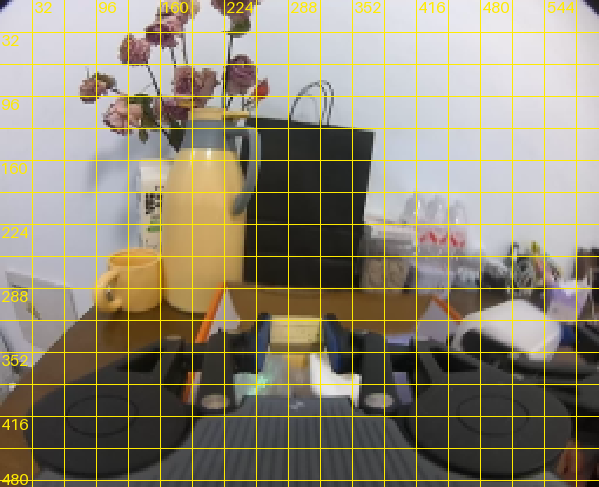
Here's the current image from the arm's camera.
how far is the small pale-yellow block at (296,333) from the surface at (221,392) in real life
7.0 centimetres

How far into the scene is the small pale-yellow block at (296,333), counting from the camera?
13.0 centimetres

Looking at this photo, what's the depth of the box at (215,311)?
30.2 centimetres

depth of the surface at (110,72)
50.3 centimetres

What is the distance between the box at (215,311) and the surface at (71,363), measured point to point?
20.8 centimetres

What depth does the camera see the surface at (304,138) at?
50.2 centimetres

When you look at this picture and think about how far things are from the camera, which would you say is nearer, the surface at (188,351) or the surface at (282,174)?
the surface at (188,351)

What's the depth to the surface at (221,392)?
6.3 centimetres

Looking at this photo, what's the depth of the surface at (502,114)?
57.9 centimetres

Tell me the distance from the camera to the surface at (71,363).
23.8 centimetres

